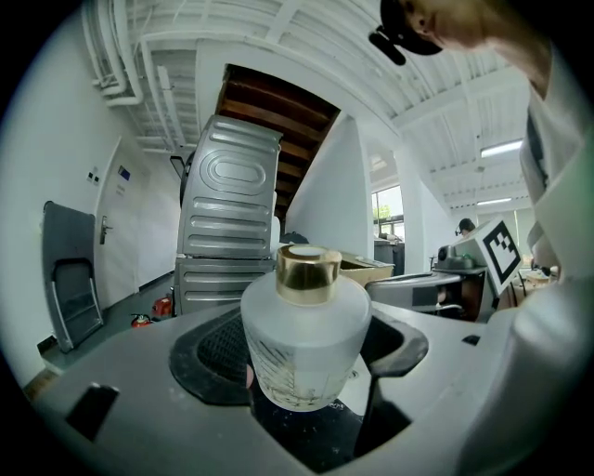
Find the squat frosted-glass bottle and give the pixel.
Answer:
(305, 343)

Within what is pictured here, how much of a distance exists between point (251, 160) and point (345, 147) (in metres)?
1.135

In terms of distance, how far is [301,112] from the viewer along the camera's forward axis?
1.214 metres

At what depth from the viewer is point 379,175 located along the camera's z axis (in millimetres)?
4673

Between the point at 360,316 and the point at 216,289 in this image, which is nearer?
the point at 360,316

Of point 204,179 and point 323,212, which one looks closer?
point 204,179

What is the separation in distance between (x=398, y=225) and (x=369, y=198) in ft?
21.240

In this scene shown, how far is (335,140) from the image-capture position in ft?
4.848

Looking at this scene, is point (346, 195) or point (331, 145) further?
point (331, 145)

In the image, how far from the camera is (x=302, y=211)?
2.044m

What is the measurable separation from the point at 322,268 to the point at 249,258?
2.250 ft

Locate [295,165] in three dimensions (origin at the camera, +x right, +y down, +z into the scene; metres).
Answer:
(-0.053, -0.979, 1.820)

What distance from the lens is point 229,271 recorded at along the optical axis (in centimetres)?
63.6

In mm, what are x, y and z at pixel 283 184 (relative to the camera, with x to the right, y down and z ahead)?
(-234, -766, 1984)

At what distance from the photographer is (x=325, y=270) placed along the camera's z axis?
0.066m

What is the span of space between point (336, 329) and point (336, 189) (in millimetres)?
1536

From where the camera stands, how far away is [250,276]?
683 millimetres

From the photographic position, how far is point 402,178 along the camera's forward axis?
1511 mm
